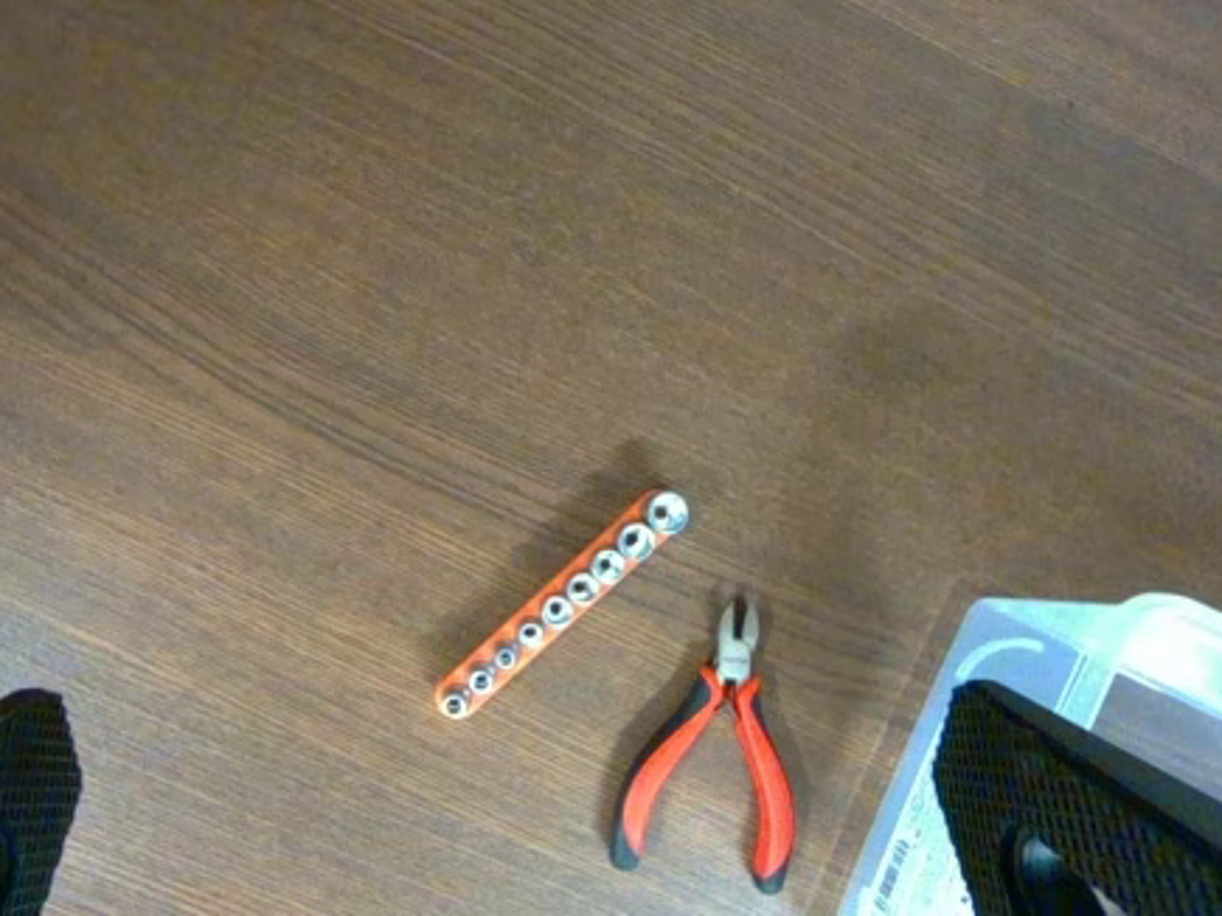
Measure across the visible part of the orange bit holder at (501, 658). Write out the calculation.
Actual size: about 12.2 cm
Opposite edges: (443, 712), (677, 498)
Size in the image = sqrt((677 - 443)^2 + (712 - 498)^2) = 317 px
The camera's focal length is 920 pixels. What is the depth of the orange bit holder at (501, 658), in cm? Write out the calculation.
Distance from the camera = focal length * actual size / size in the image = 920 * 12.2 / 317 = 35.4 cm
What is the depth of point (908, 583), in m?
0.373
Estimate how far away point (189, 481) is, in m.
0.356
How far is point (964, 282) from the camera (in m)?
0.388
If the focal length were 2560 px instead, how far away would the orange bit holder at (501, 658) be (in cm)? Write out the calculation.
Distance from the camera = focal length * actual size / size in the image = 2560 * 12.2 / 317 = 98.5 cm
